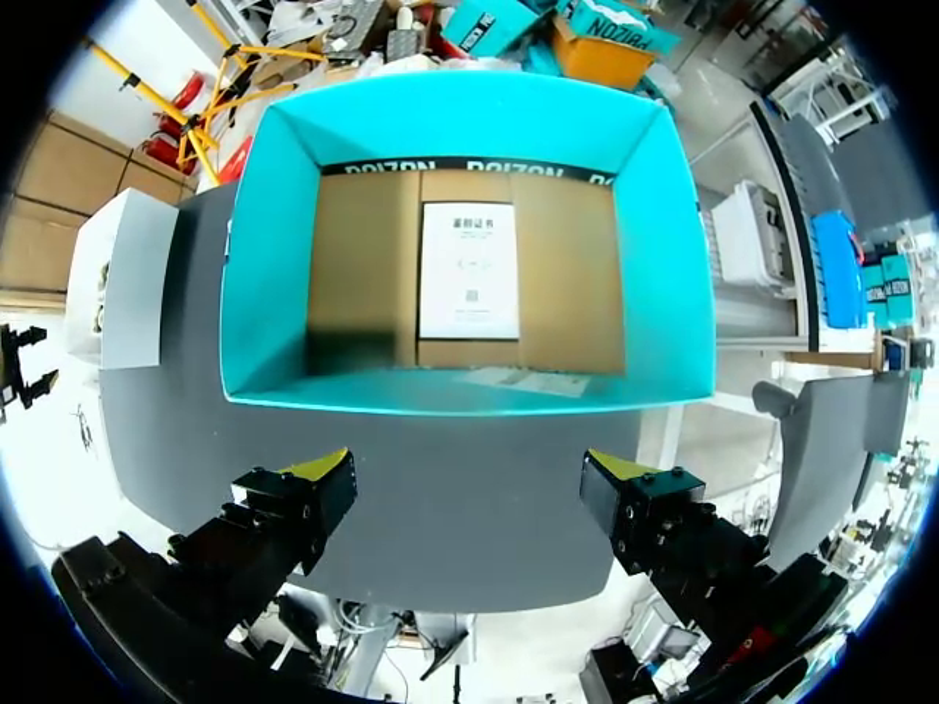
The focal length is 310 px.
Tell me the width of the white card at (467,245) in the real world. 0.109m.
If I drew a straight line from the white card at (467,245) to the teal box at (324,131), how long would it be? 0.216m.
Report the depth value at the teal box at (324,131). 0.249m.
